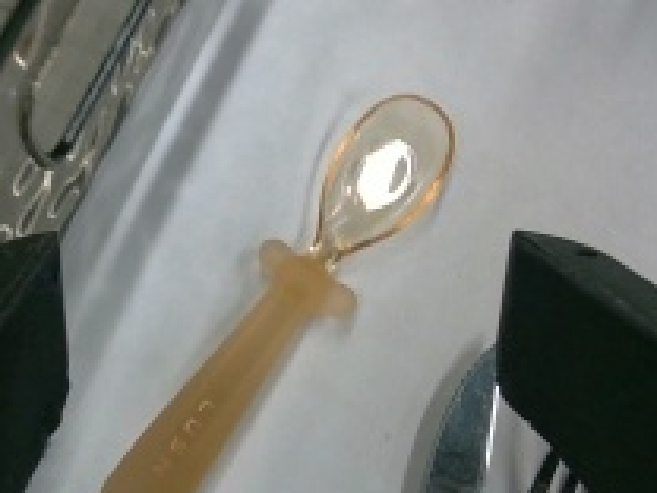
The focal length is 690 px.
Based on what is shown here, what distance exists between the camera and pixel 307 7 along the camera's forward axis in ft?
0.66

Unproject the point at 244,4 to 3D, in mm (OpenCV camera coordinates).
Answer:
(-25, -71, 198)

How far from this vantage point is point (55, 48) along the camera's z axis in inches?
4.75

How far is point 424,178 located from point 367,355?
5.1cm

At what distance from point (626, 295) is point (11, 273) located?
0.07 metres

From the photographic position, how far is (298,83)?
19.4cm

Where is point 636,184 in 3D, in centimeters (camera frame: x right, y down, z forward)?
(8.4, -1.7, 20.3)

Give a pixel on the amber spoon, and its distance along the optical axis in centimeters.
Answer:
(276,323), 16.8 centimeters

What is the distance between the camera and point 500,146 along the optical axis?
0.653 ft

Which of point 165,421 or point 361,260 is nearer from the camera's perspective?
point 165,421

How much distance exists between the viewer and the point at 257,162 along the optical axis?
18.6cm

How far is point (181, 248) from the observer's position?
176 millimetres

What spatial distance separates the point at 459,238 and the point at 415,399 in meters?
0.04

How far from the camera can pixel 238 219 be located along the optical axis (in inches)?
7.13

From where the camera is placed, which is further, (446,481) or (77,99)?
(446,481)

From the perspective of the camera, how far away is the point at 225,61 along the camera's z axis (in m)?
0.19

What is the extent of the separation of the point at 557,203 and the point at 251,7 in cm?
10.2

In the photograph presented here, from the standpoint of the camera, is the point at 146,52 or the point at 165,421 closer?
the point at 165,421
